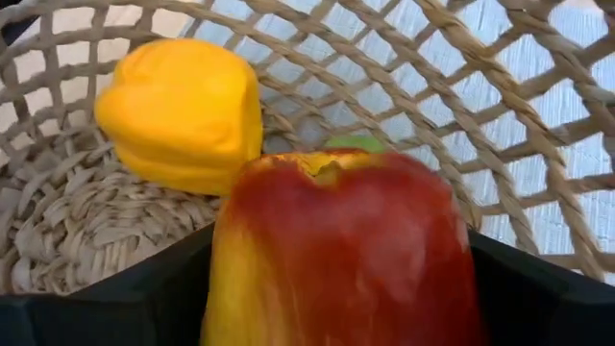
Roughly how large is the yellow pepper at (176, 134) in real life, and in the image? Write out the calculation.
Actual size: about 7.3 cm
Endpoints: (165, 185), (197, 41)
Apparent size = sqrt((197 - 165)^2 + (185 - 41)^2) = 148 px
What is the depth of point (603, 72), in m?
0.237
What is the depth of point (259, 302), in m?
0.061
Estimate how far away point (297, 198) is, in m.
0.066
